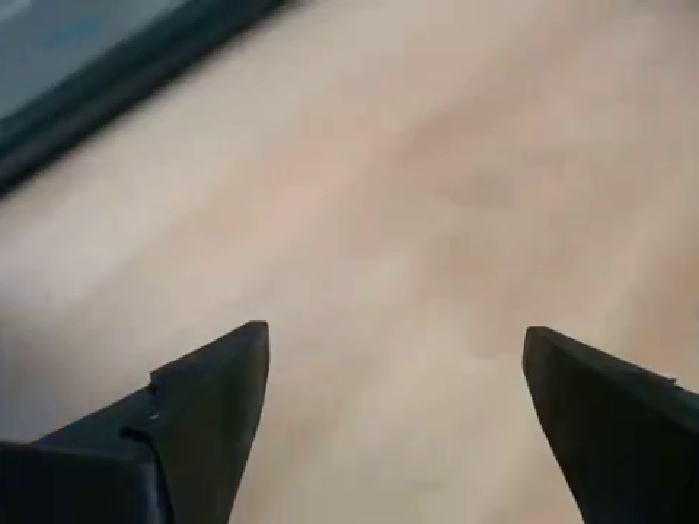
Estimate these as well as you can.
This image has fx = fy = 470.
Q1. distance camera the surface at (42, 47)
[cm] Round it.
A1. Maybe 27 cm.

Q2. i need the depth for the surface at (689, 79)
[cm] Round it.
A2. Depth: 36 cm.

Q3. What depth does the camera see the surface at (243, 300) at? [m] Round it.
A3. Somewhere near 0.26 m.

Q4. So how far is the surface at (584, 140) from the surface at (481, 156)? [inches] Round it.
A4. My estimate is 3 in.

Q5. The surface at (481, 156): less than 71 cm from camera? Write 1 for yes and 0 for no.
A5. 1

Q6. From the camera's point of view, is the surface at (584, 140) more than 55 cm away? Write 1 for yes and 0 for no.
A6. 0

